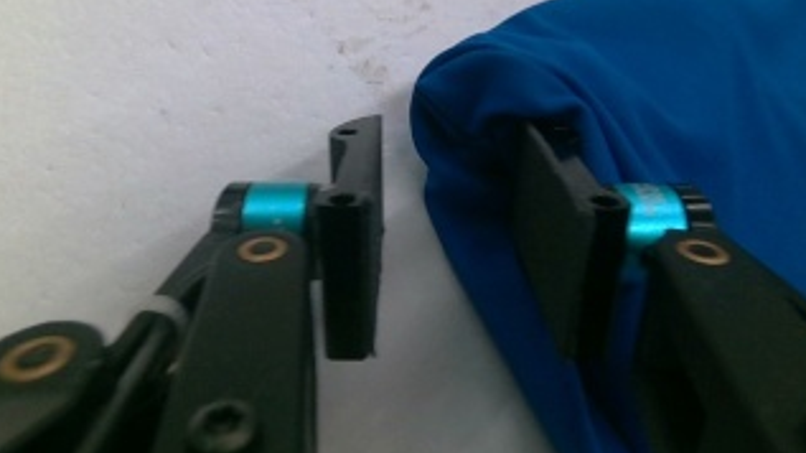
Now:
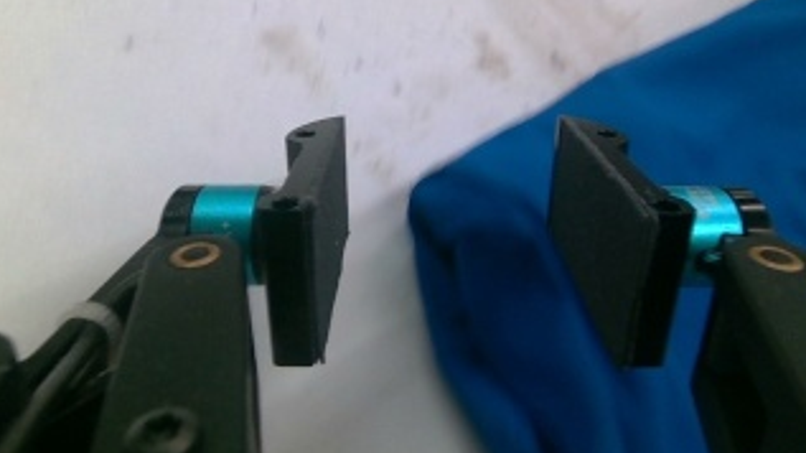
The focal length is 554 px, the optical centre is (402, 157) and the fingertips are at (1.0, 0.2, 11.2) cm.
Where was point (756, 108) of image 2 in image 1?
out of view
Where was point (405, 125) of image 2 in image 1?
[400, 19]
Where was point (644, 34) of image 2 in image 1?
out of view
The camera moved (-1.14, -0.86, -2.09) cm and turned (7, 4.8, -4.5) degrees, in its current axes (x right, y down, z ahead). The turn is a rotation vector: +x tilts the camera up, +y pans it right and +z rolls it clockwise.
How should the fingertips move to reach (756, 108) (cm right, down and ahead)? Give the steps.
Match in image 1: out of view, so can't triangulate
Estimated depth ≈ 23.2 cm
Right of the camera ≈ 15.0 cm
Down from the camera ≈ -2.1 cm
From the fingertips = (right, down, depth) - fingertips = (15.0, -2.1, 23.2) - (1.0, 0.2, 11.2) = (14.0, -2.3, 12.0) cm
Between the fingers? no
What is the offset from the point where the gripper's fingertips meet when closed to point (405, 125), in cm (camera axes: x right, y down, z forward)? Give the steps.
Match in image 1: (400, 19)
Lens distortion: small
Corrected for the turn = (400, 19) rotated by (-7, -4.8, 4.5) degrees = (362, 87)
Parallax in x = 362 - 405 = -43 px
Pixels from centre = 362 - 402 = -40 px
Depth = (focal length * move right - pixels from centre * move ahead) / parallax = (554 * (-1.14) - (-40) * (-2.09)) / (-43) = (-631.56 - 83.6) / (-43) = -715.16 / (-43) = 16.6 cm
Right of the camera = (x - centre x) * depth / focal length = (405 - 402) * 16.6 / 554 = 0.1 cm
Down from the camera = (y - centre y) * depth / focal length = (125 - 157) * 16.6 / 554 = -1.0 cm
From the fingertips = (right, down, depth) - fingertips = (0.1, -1.0, 16.6) - (1.0, 0.2, 11.2) = (-0.9, -1.2, 5.4) cm
Between the fingers? no
